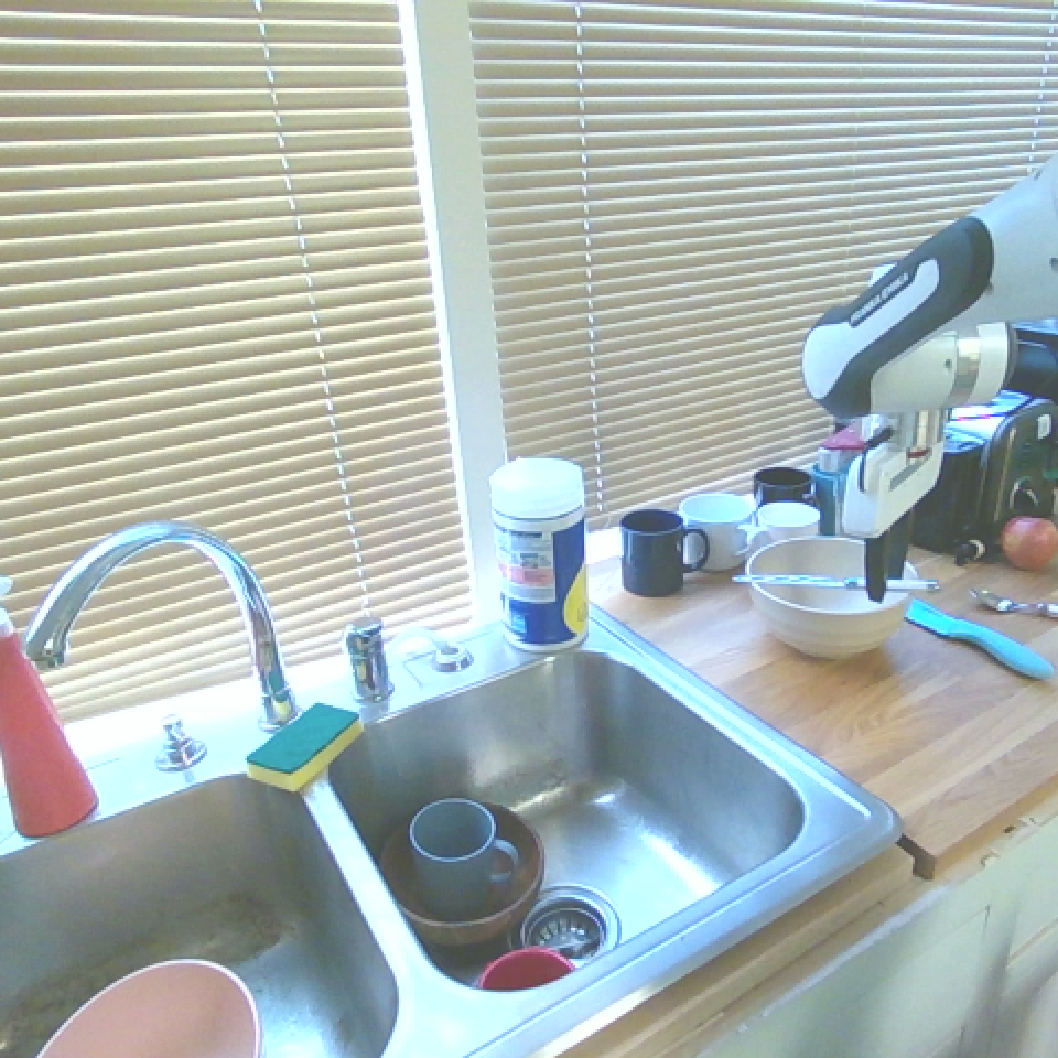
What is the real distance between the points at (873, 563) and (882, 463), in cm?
12.8
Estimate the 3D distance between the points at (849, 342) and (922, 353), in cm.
6.9
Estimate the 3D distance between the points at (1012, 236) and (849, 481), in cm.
31.6
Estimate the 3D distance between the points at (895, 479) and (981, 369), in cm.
15.9
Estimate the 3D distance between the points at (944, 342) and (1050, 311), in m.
0.154
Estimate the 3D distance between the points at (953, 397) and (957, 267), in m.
0.195
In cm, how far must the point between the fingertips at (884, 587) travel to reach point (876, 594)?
3.7
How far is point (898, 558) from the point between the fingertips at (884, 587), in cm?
3.7
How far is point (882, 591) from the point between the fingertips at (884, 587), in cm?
4.0
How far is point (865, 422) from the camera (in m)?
0.865
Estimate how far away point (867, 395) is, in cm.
73.3
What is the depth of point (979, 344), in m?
0.724
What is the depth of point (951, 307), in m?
0.593
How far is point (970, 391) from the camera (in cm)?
74.1
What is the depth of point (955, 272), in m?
0.578
